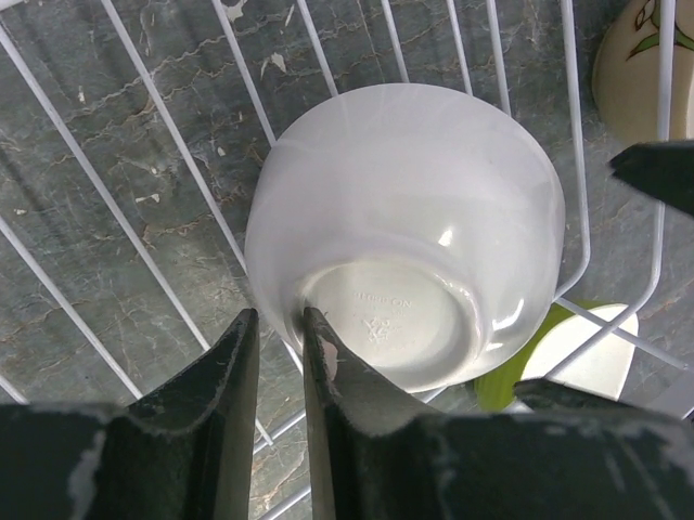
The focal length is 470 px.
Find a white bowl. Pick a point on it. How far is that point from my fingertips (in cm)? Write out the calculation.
Where the fingertips would meet: at (278, 320), depth ≈ 14.9 cm
White bowl: at (407, 219), depth ≈ 12.8 cm
Forward = object depth - fingertip depth = 12.8 - 14.9 = -2.1 cm
Right of the fingertips ≈ 3.5 cm
Down from the fingertips ≈ -3.0 cm
Distance = sqrt(forward^2 + right^2 + down^2) = sqrt((-2.1)^2 + 3.5^2 + (-3.0)^2) = 5.1 cm
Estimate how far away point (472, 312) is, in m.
0.137
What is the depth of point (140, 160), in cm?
17.5
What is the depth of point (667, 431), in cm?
3.3
